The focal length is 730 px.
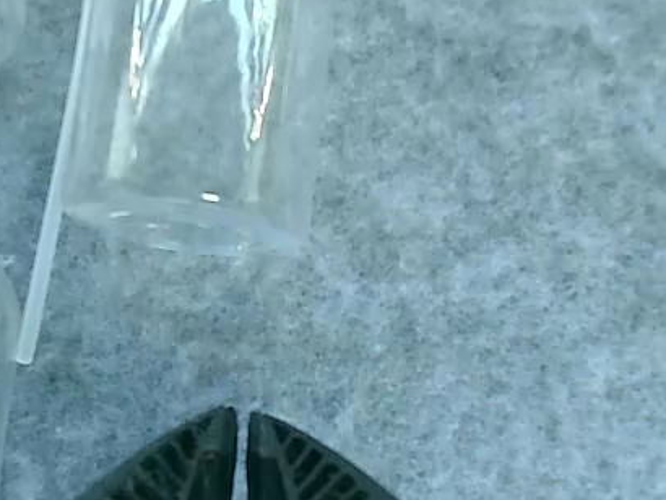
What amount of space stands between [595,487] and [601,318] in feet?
0.101

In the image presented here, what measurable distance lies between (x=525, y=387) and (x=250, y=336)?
52 mm

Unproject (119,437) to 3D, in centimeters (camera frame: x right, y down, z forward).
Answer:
(-4.1, 3.6, 13.6)

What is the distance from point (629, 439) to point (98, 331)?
3.99 inches

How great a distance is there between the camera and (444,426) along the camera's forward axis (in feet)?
0.445

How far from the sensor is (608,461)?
134 millimetres

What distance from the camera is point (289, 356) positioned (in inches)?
5.45

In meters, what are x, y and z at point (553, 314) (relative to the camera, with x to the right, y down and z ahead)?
(0.041, 0.012, 0.139)

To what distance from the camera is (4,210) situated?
0.146 m

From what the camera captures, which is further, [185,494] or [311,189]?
[311,189]

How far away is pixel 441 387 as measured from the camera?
13.7cm

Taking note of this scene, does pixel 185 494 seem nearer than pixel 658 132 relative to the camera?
Yes

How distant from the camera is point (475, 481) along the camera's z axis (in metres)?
0.133

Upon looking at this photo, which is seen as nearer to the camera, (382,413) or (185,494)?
(185,494)

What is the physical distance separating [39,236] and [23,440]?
0.132ft

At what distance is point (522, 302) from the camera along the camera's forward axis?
0.140 m

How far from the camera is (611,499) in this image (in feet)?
0.434

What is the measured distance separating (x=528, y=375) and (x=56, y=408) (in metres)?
0.090

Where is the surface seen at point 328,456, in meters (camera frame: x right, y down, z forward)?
(-0.001, 0.031, 0.109)

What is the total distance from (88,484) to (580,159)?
113 millimetres

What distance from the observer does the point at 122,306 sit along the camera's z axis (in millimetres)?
141
